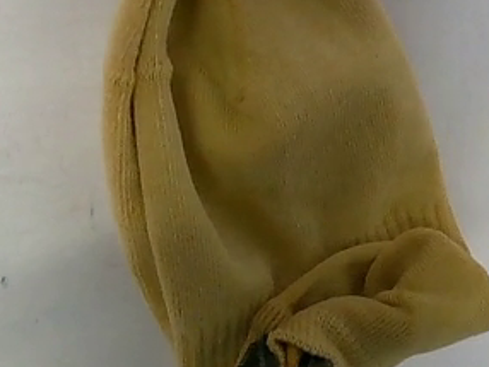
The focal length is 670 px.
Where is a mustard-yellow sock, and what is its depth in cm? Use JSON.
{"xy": [274, 192], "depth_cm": 13.8}
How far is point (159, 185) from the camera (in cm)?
12.5
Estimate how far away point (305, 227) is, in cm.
14.4
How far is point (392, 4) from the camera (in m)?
0.142
